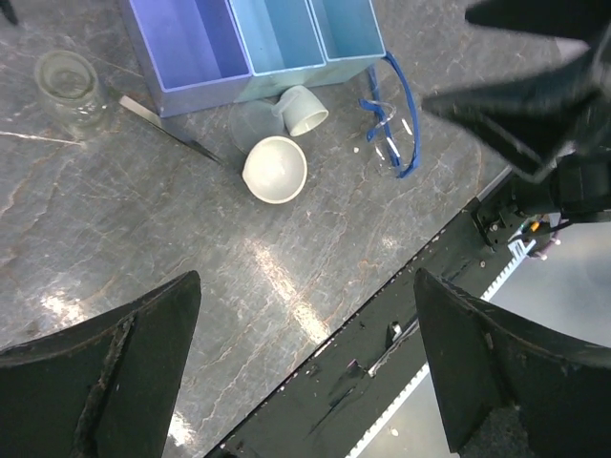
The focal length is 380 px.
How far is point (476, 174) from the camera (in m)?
0.525
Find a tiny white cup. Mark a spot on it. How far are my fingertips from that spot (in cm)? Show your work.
Where the fingertips would meet: at (306, 277), depth ≈ 14.9 cm
Tiny white cup: at (304, 112), depth ≈ 36.3 cm
Forward = object depth - fingertip depth = 36.3 - 14.9 = 21.4 cm
Right of the fingertips ≈ -0.5 cm
Down from the fingertips ≈ -13.4 cm
Straight-line distance = √(forward² + right² + down²) = √(21.4² + (-0.5)² + (-13.4)²) = 25.3 cm
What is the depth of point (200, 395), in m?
0.348
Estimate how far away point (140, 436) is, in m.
0.096
